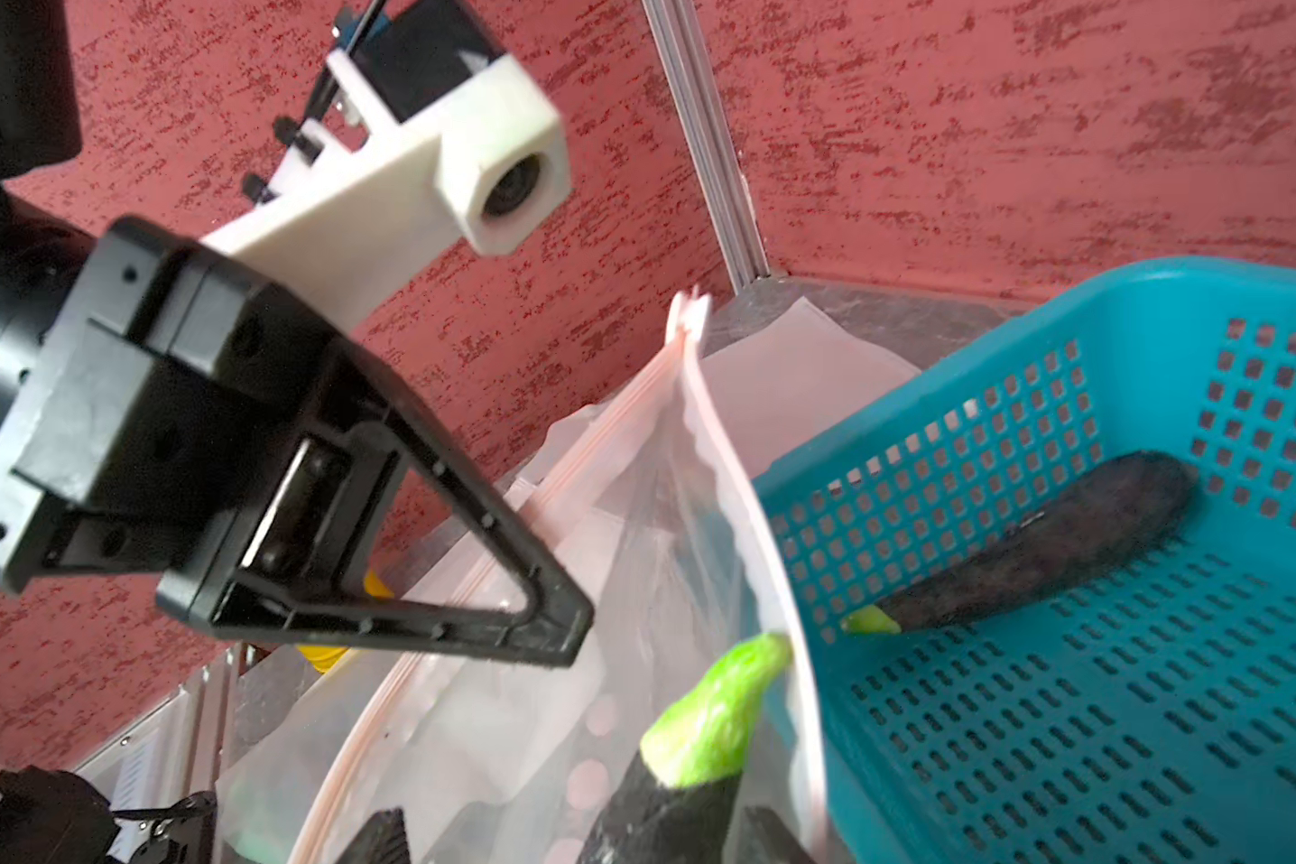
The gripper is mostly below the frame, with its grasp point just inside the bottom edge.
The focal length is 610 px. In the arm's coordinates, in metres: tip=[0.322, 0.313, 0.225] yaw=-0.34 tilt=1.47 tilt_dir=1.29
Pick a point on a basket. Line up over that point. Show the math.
Basket: at (1217, 814)
Where the gripper would land: below the image
Error right in the image ≈ 0.158 m
Error up in the image ≈ 0.076 m
Image right, in the arm's axes = (cos(yaw), sin(yaw)) = (cos(-0.34), sin(-0.34)) = (0.943, -0.333)
Image up, in the arm's axes = (-sin(yaw), cos(yaw)) = (0.333, 0.943)
Move = error right · image right + error up · image up = 0.158 · (0.943, -0.333) + 0.076 · (0.333, 0.943) = (0.174, 0.019) m
Target = tip + move = (0.322, 0.313) + (0.174, 0.019) = (0.496, 0.332) m
Length of the move = √(0.174² + 0.019²) = 0.175 m
Lined up before moving (within 0.02 m)? 0.175 ≥ 0.02, so no
